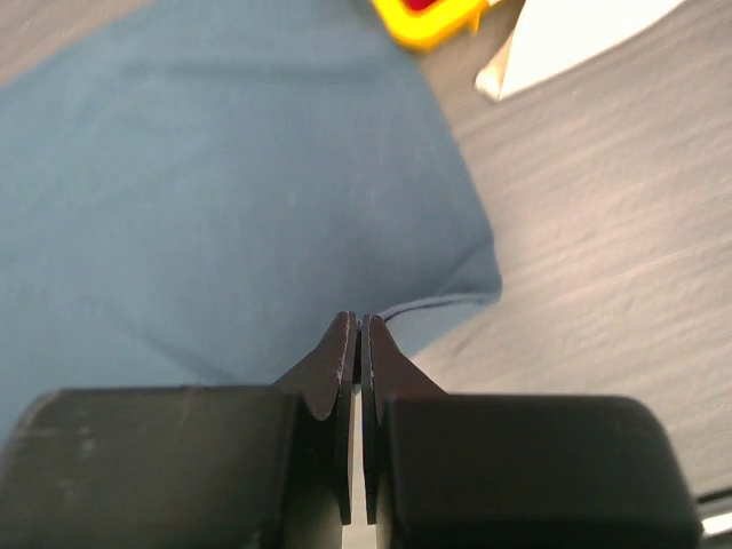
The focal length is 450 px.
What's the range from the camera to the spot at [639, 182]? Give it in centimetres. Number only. 29.0
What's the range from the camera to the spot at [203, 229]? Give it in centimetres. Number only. 34.5
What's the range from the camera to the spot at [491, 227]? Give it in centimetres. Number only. 30.7
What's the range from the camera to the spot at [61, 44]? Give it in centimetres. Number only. 35.8
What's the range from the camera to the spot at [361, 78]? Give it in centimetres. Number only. 31.7
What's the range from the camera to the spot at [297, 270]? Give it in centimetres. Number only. 33.3
